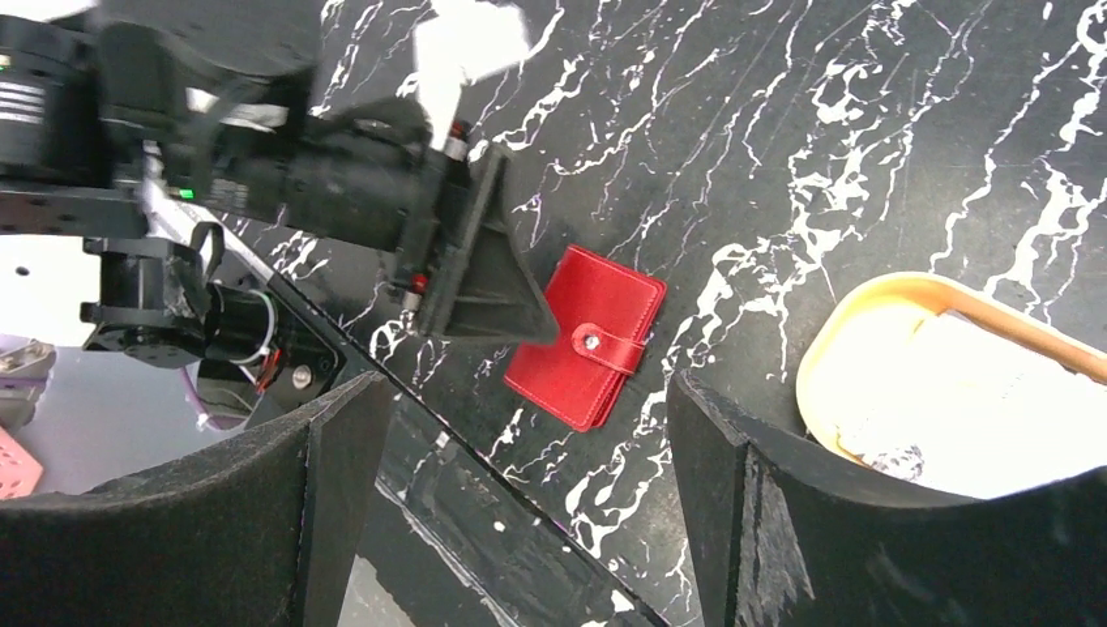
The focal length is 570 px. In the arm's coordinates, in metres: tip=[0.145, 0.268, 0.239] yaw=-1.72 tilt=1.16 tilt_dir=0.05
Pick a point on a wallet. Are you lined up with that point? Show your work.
Wallet: at (605, 299)
Where the gripper would land if lowered vertically: (690, 424)
Error right in the image ≈ -0.045 m
Error up in the image ≈ 0.080 m
Image right, in the arm's axes = (cos(yaw), sin(yaw)) = (cos(-1.72), sin(-1.72)) = (-0.149, -0.989)
Image up, in the arm's axes = (-sin(yaw), cos(yaw)) = (0.989, -0.149)
Move = error right × image right + error up × image up = -0.045 × (-0.149, -0.989) + 0.080 × (0.989, -0.149) = (0.086, 0.033) m
New position = tip + move = (0.145, 0.268) + (0.086, 0.033) = (0.231, 0.301) m
Length of the move = √(0.086² + 0.033²) = 0.092 m
Lined up (within 0.02 m)? 0.092 ≥ 0.02, so no
